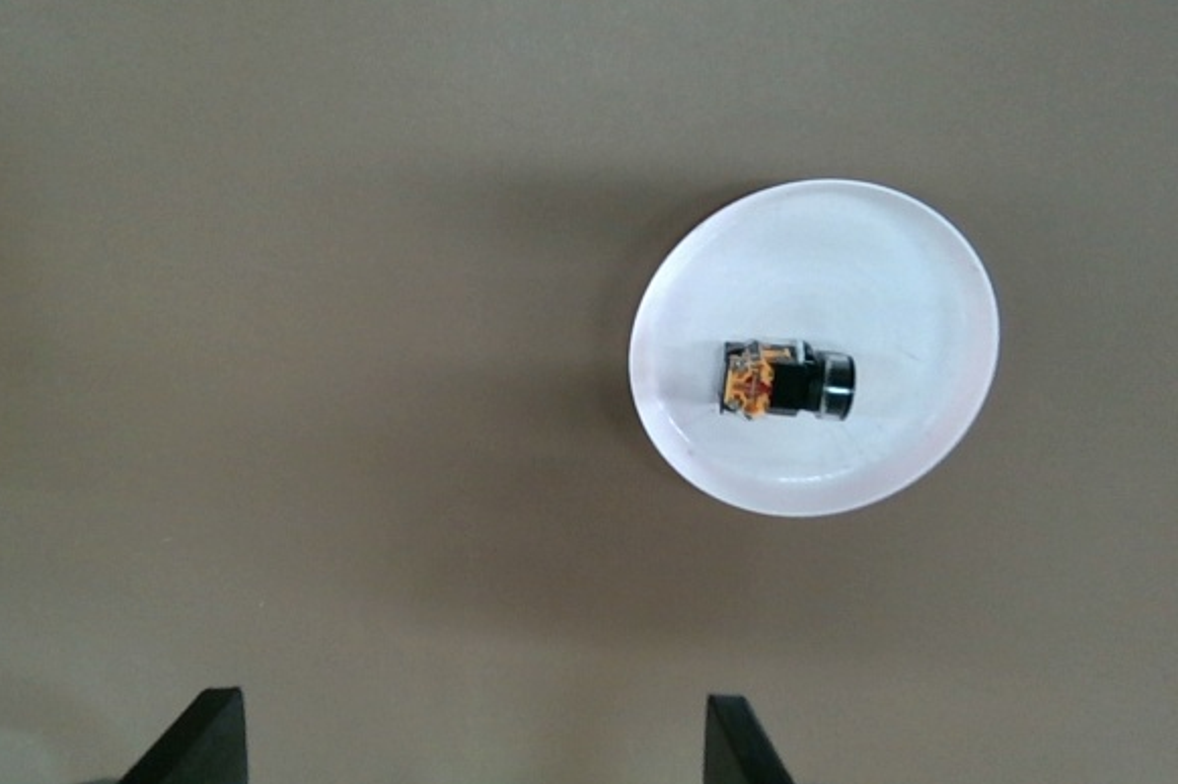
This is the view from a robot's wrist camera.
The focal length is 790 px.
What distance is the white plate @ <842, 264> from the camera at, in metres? 0.398m
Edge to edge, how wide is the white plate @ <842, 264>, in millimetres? 185mm
